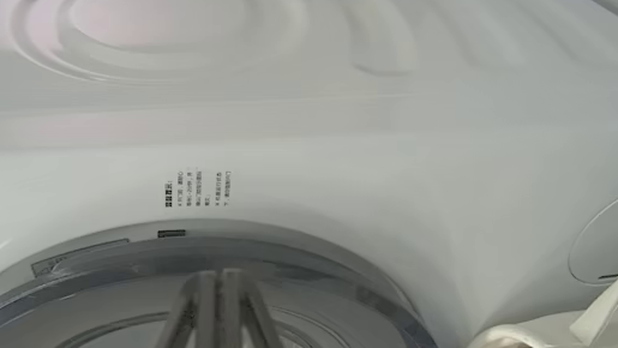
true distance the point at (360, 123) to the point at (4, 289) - 30 centimetres
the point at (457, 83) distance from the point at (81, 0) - 37 centimetres
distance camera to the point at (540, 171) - 48 centimetres
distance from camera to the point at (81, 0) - 57 centimetres
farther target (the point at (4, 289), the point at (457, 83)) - the point at (457, 83)
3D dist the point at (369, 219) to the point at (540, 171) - 13 centimetres
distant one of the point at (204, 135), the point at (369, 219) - the point at (369, 219)
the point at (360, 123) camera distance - 44 centimetres
